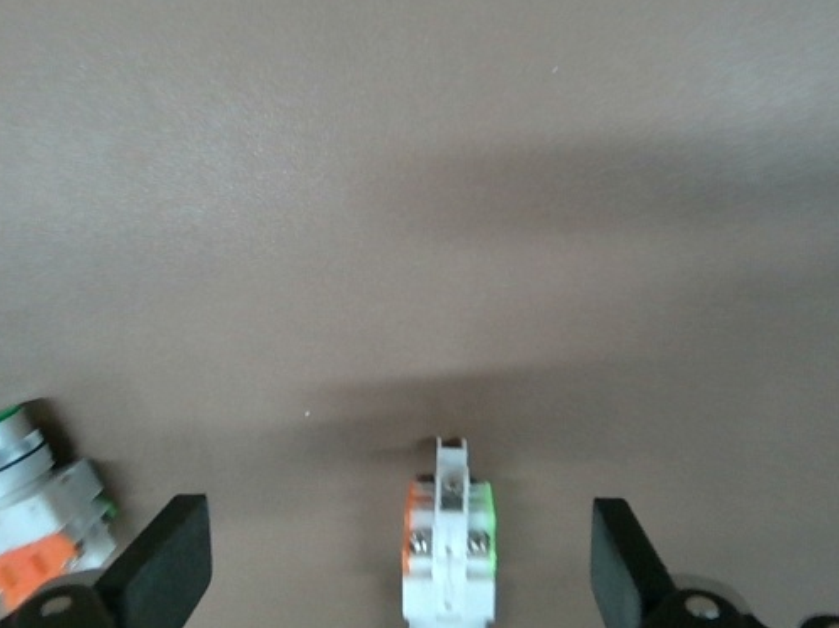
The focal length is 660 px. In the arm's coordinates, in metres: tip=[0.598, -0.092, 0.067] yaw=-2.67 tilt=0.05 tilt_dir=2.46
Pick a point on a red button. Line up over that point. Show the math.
Red button: pixel (448, 561)
Going straight down, the gripper lands at: (409, 430)
Gap right in the picture ~ 0.013 m
Gap up in the picture ~ -0.032 m
Picture right, in the arm's axes = (cos(yaw), sin(yaw)) = (cos(-2.67), sin(-2.67)) = (-0.891, -0.454)
Picture up, in the arm's axes = (-sin(yaw), cos(yaw)) = (0.454, -0.891)
Move = gap right * picture right + gap up * picture up = 0.013 * (-0.891, -0.454) + (-0.032) * (0.454, -0.891) = (-0.026, 0.023) m
Target = tip + move = (0.598, -0.092) + (-0.026, 0.023) = (0.572, -0.069) m
Distance to move = sqrt((-0.026)**2 + 0.023**2) = 0.035 m
Lined up to begin with (within 0.02 m)? 0.035 >= 0.02, so no
